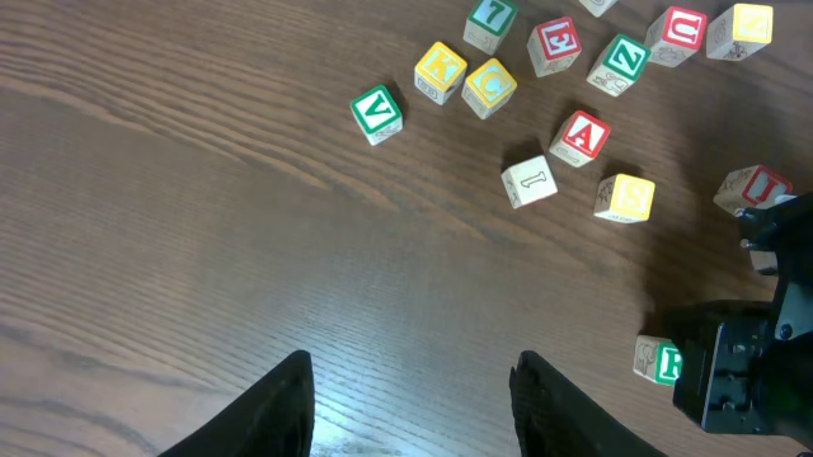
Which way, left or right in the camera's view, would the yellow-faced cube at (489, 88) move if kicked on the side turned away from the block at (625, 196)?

Right

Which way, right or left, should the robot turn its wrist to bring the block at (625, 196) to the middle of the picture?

Right

